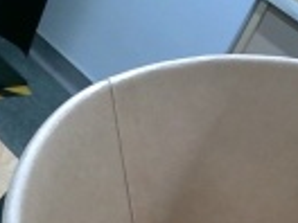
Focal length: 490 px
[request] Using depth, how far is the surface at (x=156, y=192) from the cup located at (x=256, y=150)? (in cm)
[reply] It's about 2.5cm.
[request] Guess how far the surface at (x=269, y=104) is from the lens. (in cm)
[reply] It's 10.4cm away.
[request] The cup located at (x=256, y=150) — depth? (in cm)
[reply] Its depth is about 11.2cm.
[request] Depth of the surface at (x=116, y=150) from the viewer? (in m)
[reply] It's roughly 0.098m from the lens.
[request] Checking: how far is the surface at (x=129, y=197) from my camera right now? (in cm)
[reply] Around 10.7cm.
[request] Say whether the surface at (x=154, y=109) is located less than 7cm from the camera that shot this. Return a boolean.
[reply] false
